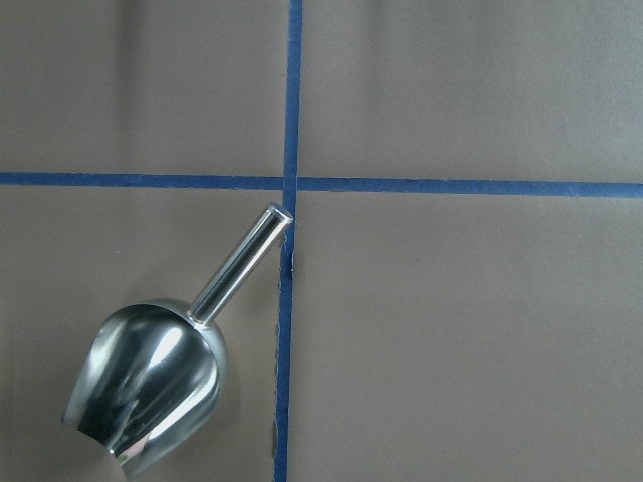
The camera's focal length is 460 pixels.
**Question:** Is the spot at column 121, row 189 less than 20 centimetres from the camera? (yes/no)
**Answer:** No

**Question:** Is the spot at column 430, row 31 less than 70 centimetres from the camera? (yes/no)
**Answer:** Yes

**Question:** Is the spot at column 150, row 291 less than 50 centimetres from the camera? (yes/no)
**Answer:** Yes

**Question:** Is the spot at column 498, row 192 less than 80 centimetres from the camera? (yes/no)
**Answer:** Yes

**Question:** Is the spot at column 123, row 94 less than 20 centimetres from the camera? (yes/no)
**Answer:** No

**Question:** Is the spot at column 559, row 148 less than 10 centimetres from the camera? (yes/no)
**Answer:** No

